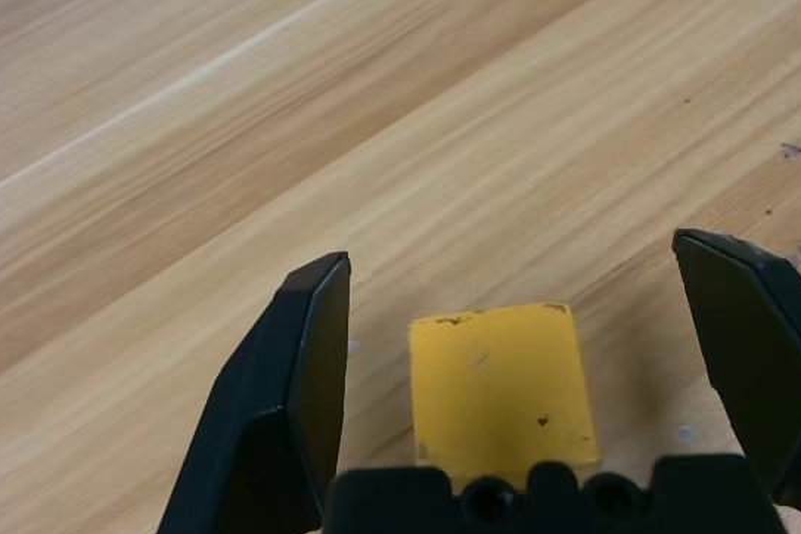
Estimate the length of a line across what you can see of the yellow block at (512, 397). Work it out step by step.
Actual size ≈ 3.9 cm
Opposite edges: (414, 411), (586, 388)
Size in the image = √((586 − 414)² + (411 − 388)²) = 174 px
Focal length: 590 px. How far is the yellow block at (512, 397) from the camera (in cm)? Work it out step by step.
Depth = focal length × actual size / size in the image = 590 × 3.9 / 174 = 13.2 cm
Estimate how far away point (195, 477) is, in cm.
7.0
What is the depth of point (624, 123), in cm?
21.0
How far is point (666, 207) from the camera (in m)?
0.192
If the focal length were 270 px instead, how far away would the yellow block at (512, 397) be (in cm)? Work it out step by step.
Depth = focal length × actual size / size in the image = 270 × 3.9 / 174 = 6.1 cm
